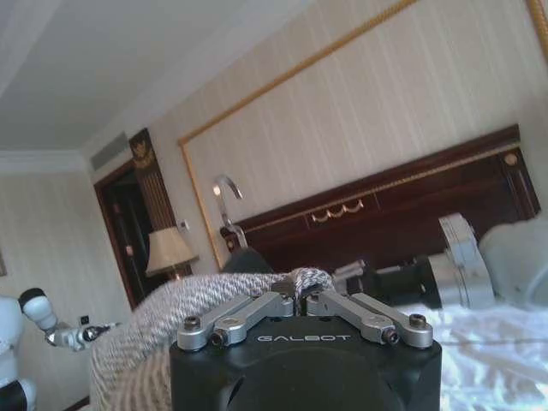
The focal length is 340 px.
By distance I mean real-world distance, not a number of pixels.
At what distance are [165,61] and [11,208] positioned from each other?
2043 millimetres

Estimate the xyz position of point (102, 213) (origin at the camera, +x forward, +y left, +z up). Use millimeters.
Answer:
(3730, 1926, -39)

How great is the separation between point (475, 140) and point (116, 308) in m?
3.614

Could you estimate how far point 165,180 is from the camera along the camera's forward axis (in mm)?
3015

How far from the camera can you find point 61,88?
245.0cm

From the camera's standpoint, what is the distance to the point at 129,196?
392.7 cm

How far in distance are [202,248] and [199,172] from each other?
64.7 centimetres

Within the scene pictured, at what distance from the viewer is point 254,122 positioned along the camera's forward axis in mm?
2366

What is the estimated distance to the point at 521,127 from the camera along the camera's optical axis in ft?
4.998

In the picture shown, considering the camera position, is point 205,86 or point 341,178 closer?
point 341,178

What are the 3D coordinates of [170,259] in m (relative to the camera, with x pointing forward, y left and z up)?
(2.620, 0.815, -0.381)

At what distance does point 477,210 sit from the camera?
5.354 ft

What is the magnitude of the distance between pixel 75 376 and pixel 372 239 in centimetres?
304.7

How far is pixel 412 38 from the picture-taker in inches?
67.86

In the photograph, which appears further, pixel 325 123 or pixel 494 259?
pixel 325 123

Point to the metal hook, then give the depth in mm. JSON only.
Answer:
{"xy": [223, 181], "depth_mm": 2618}

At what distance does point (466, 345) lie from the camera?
880 mm

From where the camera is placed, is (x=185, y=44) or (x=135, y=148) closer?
(x=185, y=44)
